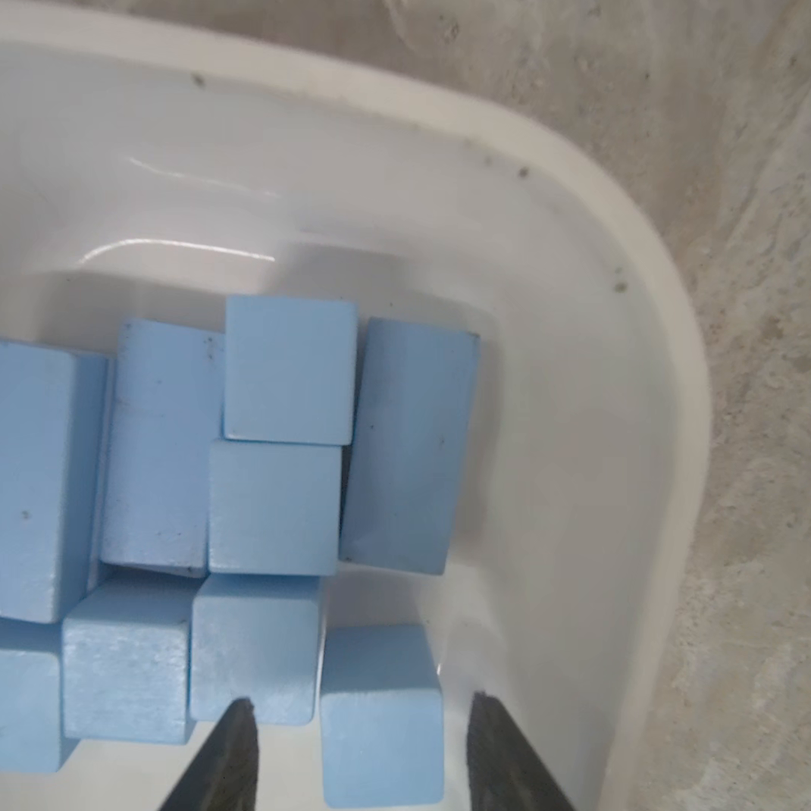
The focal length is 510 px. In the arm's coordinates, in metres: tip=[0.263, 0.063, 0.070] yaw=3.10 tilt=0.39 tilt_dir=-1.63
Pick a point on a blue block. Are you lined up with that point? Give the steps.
Blue block: at (381, 703)
Spot straight below the gripper: (364, 596)
Gap right in the picture ≈ 0.005 m
Gap up in the picture ≈ -0.013 m
Picture right, in the arm's axes = (cos(yaw), sin(yaw)) = (cos(3.10), sin(3.10)) = (-0.999, 0.042)
Picture up, in the arm's axes = (-sin(yaw), cos(yaw)) = (-0.042, -0.999)
Move = gap right × picture right + gap up × picture up = 0.005 × (-0.999, 0.042) + (-0.013) × (-0.042, -0.999) = (-0.004, 0.013) m
New position = tip + move = (0.263, 0.063) + (-0.004, 0.013) = (0.259, 0.076) m
Length of the move = √((-0.004)² + 0.013²) = 0.014 m
Lined up (within 0.02 m)? 0.014 < 0.02, so yes
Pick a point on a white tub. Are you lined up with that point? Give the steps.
White tub: at (17, 170)
Spot straight below the gripper: (364, 596)
Gap right in the picture ≈ -0.074 m
Gap up in the picture ≈ 0.100 m
Picture right, in the arm's axes = (cos(yaw), sin(yaw)) = (cos(3.10), sin(3.10)) = (-0.999, 0.042)
Picture up, in the arm's axes = (-sin(yaw), cos(yaw)) = (-0.042, -0.999)
Move = gap right × picture right + gap up × picture up = -0.074 × (-0.999, 0.042) + 0.100 × (-0.042, -0.999) = (0.070, -0.103) m
New position = tip + move = (0.263, 0.063) + (0.070, -0.103) = (0.333, -0.040) m
Length of the move = √(0.070² + (-0.103)²) = 0.125 m
Lined up (within 0.02 m)? 0.125 ≥ 0.02, so no
